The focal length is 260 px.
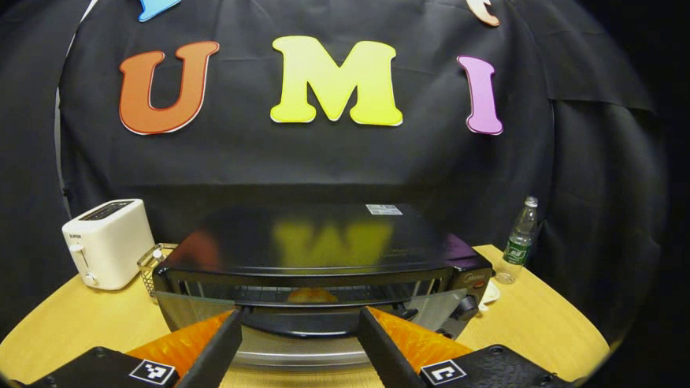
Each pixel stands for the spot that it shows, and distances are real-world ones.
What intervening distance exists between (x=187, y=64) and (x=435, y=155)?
69.4 cm

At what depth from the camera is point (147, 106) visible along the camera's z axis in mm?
456

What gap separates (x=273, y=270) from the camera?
17.4cm

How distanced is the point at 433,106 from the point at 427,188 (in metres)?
0.247

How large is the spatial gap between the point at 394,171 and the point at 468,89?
37.2 centimetres

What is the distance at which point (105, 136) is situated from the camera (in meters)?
0.429

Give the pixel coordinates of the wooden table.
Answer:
(62, 323)

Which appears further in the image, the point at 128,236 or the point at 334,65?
the point at 334,65

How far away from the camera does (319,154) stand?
565 mm

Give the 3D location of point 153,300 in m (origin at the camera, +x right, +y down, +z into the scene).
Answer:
(-0.319, 0.207, 0.298)

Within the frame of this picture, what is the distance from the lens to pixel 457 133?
0.627m

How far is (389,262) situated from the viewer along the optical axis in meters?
0.199

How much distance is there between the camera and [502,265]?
0.452 m

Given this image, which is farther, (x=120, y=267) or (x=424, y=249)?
(x=120, y=267)

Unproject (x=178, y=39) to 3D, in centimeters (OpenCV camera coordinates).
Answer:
(-42.2, -49.8, 44.6)

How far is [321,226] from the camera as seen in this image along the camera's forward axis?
0.269m

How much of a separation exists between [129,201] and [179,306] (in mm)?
439

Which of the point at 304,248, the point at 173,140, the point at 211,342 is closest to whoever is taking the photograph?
the point at 211,342
